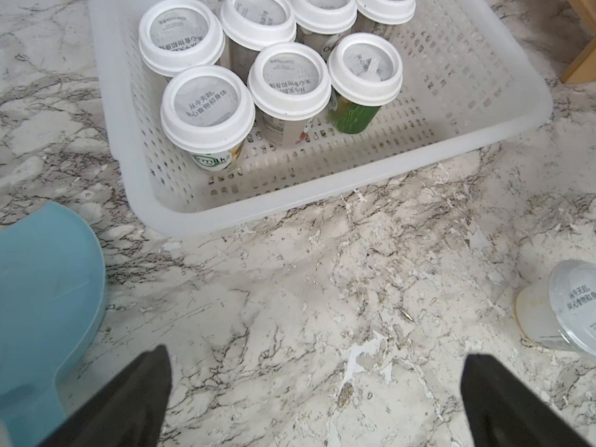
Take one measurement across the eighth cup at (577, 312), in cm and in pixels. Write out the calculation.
Physical span ~ 7.2 cm
Edge pixels: (567, 350), (592, 263)
Span in pixels = sqrt((592 - 567)**2 + (350 - 263)**2) = 91 px
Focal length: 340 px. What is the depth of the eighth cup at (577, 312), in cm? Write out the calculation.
Distance from the camera = focal length * physical span / span in pixels = 340 * 7.2 / 91 = 26.9 cm
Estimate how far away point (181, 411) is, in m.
0.246
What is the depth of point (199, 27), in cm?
29.5
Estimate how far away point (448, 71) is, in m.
0.360
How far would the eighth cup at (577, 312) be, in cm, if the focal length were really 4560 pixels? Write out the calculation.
Distance from the camera = focal length * physical span / span in pixels = 4560 * 7.2 / 91 = 360.8 cm
